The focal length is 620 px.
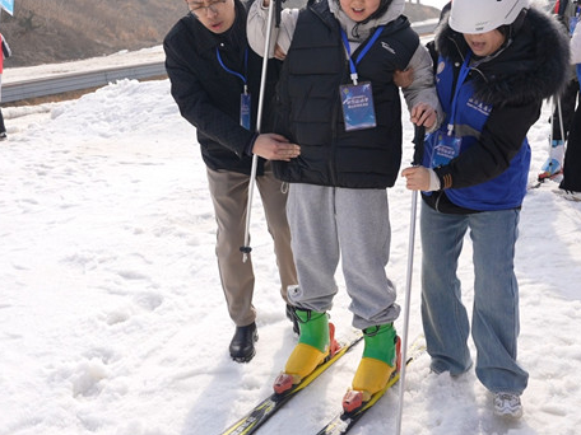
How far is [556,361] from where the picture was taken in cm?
328

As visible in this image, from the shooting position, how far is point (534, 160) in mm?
6868

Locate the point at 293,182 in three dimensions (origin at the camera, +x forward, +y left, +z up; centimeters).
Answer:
(298, -1, 17)

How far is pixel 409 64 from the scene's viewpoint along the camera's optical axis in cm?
280

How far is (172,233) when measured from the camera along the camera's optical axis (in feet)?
18.4

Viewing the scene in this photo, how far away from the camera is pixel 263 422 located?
2894 mm

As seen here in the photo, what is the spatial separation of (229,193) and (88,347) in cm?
131

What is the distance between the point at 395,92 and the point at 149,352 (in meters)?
2.05

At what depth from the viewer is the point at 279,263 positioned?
3.61 m

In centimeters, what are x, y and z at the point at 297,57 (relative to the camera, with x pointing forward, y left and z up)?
(278, -3, 72)

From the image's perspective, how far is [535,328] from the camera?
3.63 m

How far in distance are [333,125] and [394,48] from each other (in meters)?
0.42

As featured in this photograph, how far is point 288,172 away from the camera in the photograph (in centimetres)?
296

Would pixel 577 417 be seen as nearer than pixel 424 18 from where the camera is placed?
Yes

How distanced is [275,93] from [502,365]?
5.45ft

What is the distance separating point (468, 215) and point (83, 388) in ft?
7.15

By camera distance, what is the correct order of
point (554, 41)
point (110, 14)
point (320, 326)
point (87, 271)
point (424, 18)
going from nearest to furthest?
point (554, 41)
point (320, 326)
point (87, 271)
point (110, 14)
point (424, 18)

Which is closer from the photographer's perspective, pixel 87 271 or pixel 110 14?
pixel 87 271

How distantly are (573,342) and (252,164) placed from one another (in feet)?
6.47

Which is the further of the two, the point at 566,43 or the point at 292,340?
the point at 292,340

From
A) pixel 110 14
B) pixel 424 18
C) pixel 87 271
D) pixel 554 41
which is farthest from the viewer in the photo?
pixel 424 18

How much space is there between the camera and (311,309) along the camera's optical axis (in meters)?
3.21

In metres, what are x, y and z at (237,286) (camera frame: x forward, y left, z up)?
(3.46, 0.30, -0.39)
